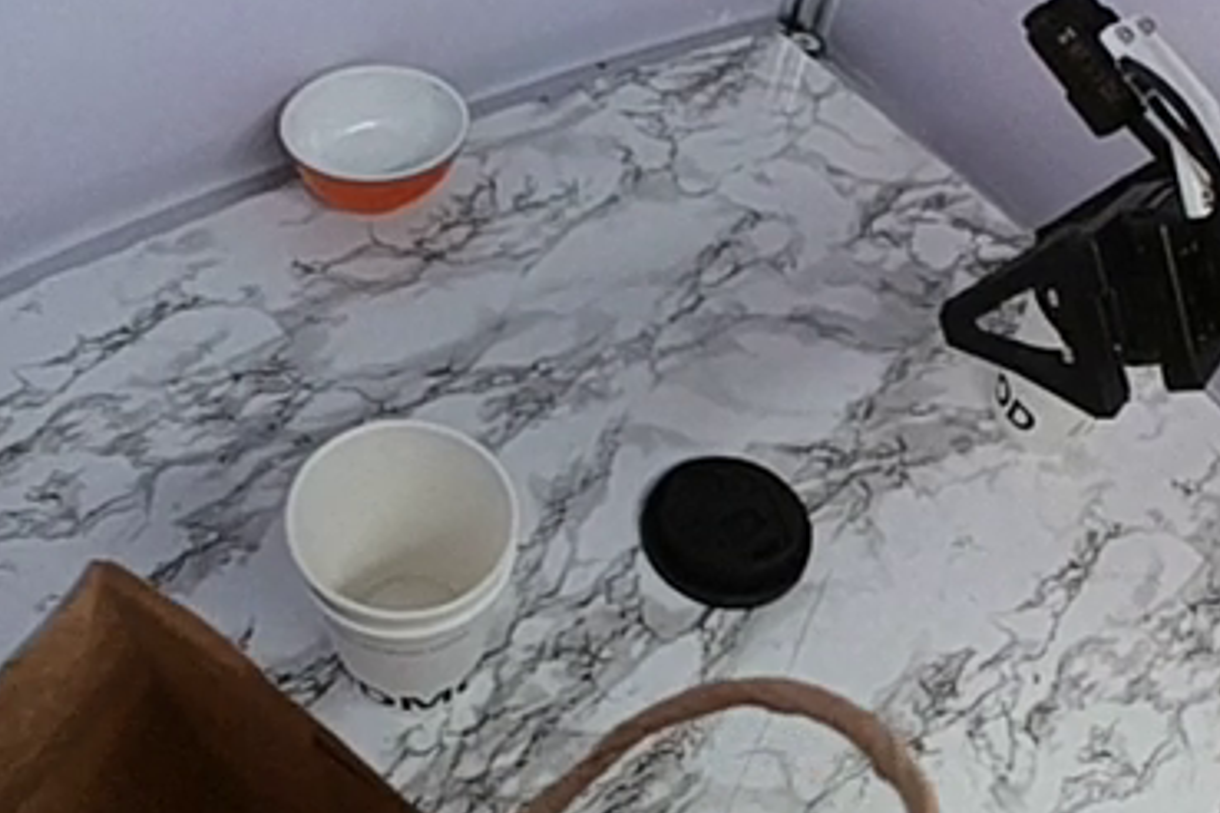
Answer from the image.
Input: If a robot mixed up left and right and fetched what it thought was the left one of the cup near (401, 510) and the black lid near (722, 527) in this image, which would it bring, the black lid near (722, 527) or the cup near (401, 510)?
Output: The black lid
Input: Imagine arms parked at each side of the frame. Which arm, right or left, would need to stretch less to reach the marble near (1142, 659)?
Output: Right
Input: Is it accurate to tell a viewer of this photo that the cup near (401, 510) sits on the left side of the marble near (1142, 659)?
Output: Yes
